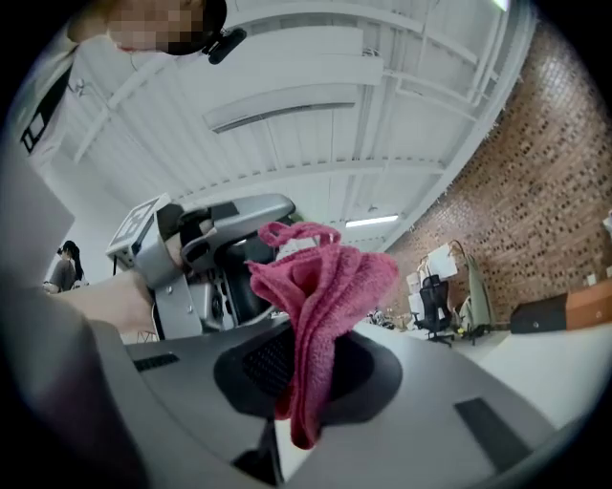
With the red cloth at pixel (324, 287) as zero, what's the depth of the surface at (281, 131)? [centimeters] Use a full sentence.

The range offset of the surface at (281, 131) beyond the red cloth at pixel (324, 287) is 138 centimetres.

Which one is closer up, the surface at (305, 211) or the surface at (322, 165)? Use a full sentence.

Between the surface at (305, 211) and the surface at (322, 165), the one closer to the camera is the surface at (322, 165).

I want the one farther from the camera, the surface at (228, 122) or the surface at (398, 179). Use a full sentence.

Between the surface at (228, 122) and the surface at (398, 179), the object deeper in the scene is the surface at (398, 179).

